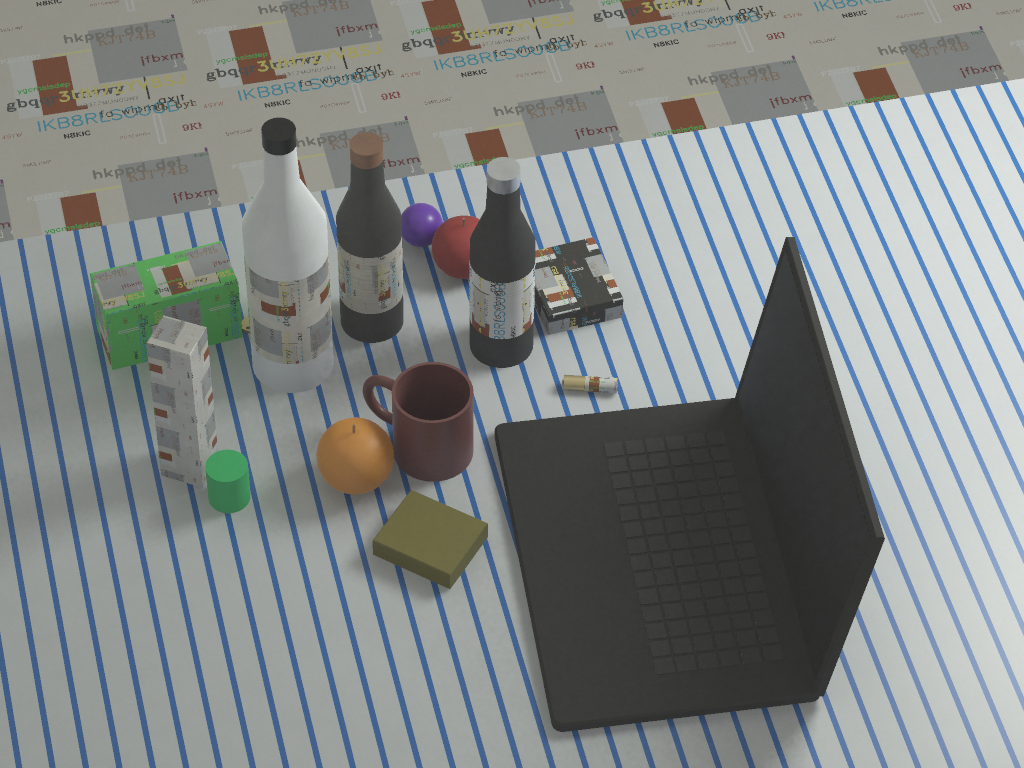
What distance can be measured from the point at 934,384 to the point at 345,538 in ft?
1.887

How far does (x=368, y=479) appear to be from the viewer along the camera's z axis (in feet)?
9.088

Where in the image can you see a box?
(430, 539)

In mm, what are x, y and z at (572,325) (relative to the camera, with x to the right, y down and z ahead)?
(57, -55, 2939)

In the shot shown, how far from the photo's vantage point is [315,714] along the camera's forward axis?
2645mm

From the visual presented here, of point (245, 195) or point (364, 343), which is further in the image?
point (245, 195)

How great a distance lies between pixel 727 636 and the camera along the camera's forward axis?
8.820 feet

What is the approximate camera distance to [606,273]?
295.5 centimetres

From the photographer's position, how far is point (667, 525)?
277.0 cm

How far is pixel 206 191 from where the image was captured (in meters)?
4.016

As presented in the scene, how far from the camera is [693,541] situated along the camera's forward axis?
2.758 m

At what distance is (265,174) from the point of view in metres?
2.717

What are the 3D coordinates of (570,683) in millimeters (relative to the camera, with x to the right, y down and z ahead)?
(50, 256, 2655)

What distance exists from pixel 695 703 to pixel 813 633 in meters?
0.118

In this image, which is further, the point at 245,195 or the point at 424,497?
the point at 245,195

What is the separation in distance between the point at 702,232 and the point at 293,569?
0.567 metres

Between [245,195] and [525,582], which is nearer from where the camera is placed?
[525,582]
